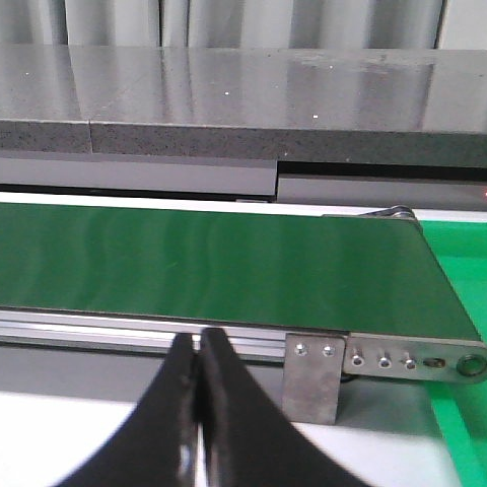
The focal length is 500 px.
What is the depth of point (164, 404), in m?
0.08
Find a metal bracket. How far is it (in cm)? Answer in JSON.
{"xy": [314, 354], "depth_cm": 29.5}
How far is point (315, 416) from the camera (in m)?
0.32
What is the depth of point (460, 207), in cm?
58.9
